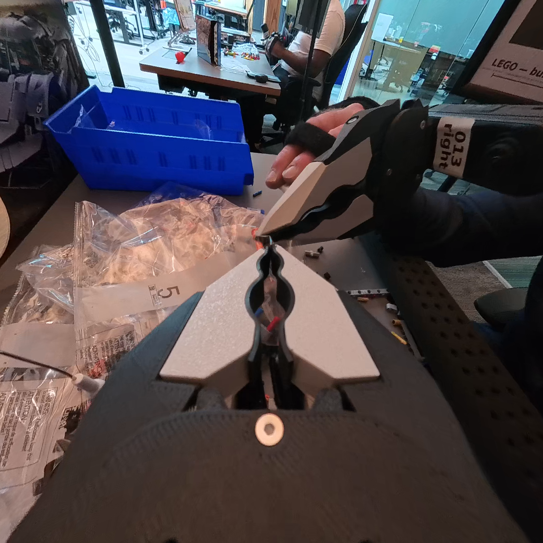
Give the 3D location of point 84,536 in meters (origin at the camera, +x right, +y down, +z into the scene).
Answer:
(-0.030, 0.043, 0.037)

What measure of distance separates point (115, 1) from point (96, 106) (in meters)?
6.147

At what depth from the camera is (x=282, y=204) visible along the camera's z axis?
153mm

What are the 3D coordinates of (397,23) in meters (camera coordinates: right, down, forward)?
(1.633, -3.228, 2.960)

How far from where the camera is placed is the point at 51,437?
17.1cm

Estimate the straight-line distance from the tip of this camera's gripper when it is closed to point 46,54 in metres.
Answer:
0.489

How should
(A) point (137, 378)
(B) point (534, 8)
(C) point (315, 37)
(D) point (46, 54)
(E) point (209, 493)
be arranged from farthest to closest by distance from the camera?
(C) point (315, 37), (B) point (534, 8), (D) point (46, 54), (A) point (137, 378), (E) point (209, 493)

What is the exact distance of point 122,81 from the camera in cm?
109.7

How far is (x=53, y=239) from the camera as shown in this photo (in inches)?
12.26

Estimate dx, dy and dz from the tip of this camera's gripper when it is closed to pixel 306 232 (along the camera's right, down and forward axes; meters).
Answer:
(0.025, -0.012, 0.012)

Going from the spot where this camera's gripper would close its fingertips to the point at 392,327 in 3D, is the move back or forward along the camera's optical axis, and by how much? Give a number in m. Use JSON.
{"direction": "forward", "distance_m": 0.155}

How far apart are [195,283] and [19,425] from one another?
0.167m

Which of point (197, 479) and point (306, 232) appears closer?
point (197, 479)

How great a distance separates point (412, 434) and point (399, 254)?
1.221ft

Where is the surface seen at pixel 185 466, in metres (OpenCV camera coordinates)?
(-0.017, 0.038, 0.044)

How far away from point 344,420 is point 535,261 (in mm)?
2627

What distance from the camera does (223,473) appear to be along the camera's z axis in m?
0.043

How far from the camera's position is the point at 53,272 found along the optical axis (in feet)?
0.777

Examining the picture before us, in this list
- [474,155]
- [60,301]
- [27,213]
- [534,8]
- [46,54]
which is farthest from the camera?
[534,8]

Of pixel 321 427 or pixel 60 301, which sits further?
pixel 60 301

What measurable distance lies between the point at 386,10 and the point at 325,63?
2699 mm

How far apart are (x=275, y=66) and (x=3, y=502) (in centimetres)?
211.7

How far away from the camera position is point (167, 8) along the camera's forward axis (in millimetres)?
4260

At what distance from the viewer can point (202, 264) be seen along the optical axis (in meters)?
0.257

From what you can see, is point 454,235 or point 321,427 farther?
point 454,235

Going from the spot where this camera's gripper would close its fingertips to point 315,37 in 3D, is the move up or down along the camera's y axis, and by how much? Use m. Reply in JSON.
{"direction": "up", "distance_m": 1.294}

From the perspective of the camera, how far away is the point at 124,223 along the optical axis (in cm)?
26.9
